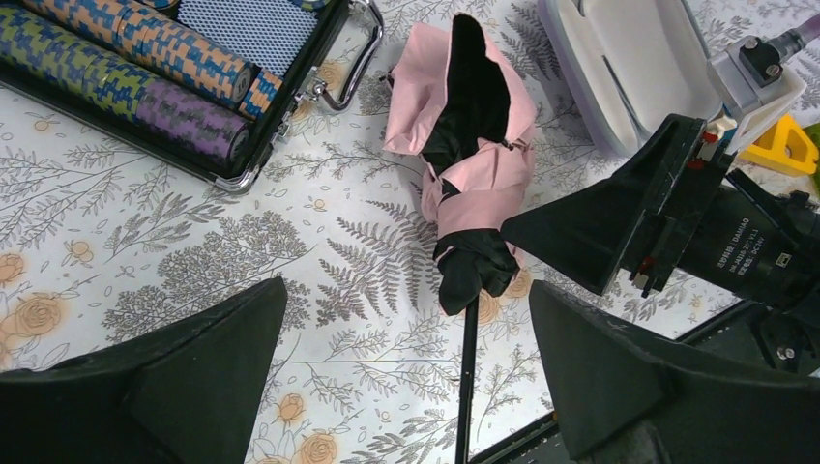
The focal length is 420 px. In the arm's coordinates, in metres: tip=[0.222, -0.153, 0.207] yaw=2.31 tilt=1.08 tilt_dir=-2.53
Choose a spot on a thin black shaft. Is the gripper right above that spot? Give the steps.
Thin black shaft: at (471, 314)
Where the gripper would land: (352, 305)
Error right in the image ≈ 0.082 m
Error up in the image ≈ -0.008 m
Image right, in the arm's axes = (cos(yaw), sin(yaw)) = (cos(2.31), sin(2.31)) = (-0.674, 0.739)
Image up, in the arm's axes = (-sin(yaw), cos(yaw)) = (-0.739, -0.674)
Move = error right × image right + error up × image up = 0.082 × (-0.674, 0.739) + (-0.008) × (-0.739, -0.674) = (-0.049, 0.066) m
Goal = tip + move = (0.222, -0.153) + (-0.049, 0.066) = (0.173, -0.087) m
Length of the move = √((-0.049)² + 0.066²) = 0.082 m
Lined up (within 0.02 m)? 0.082 ≥ 0.02, so no
